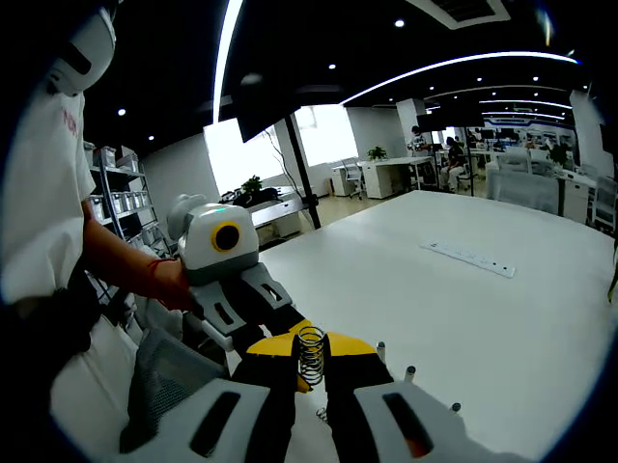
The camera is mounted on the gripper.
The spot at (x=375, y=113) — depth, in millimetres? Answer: The camera is 5162 mm from the spot at (x=375, y=113).
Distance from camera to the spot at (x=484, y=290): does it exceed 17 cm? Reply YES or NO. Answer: YES.
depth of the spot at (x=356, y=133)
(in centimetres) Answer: Approximately 508.6 cm.
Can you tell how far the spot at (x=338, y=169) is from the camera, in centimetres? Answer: 458.9 cm.
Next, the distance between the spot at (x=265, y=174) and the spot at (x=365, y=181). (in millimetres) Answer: Approximately 2210 mm.
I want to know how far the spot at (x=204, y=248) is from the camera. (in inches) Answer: Looks like 6.0 in.
